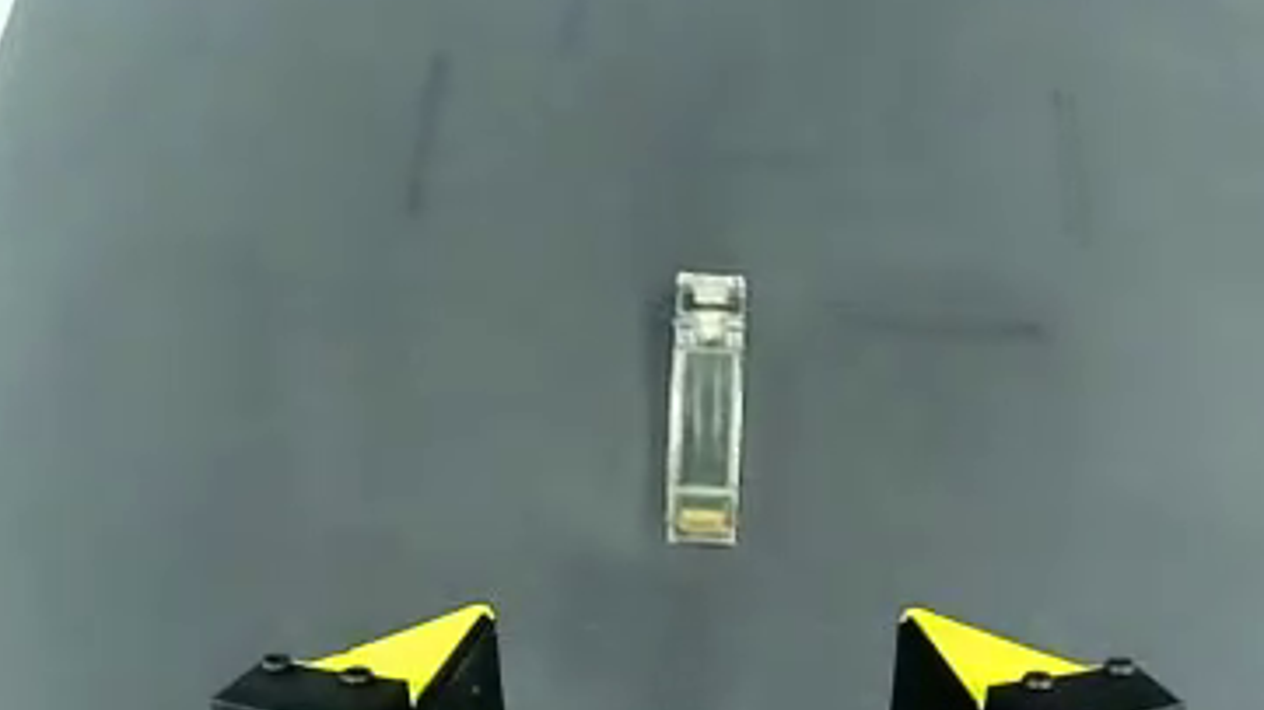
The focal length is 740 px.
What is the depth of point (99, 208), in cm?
14.7
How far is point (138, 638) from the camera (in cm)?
13.5
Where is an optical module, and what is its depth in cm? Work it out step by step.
Location: (702, 410)
Edges: (699, 543), (711, 274)
Size in pixels = √((711 - 699)² + (543 - 274)²) = 269 px
True size ≈ 5.8 cm
Depth = focal length × true size / size in pixels = 740 × 5.8 / 269 = 16.0 cm
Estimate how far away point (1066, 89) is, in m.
0.18
